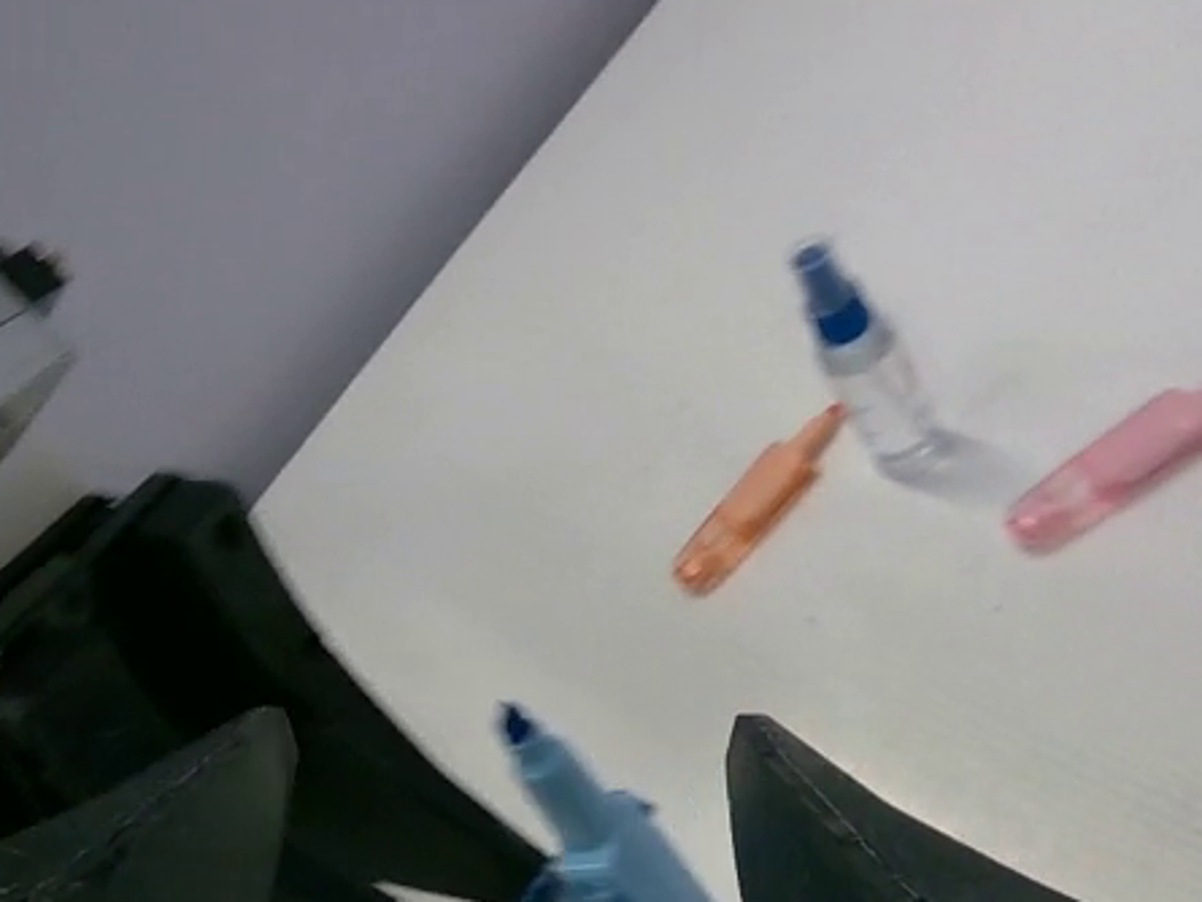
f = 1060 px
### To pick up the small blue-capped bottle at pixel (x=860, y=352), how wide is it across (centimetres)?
2.9

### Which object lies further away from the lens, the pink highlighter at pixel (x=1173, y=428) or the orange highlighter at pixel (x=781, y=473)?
orange highlighter

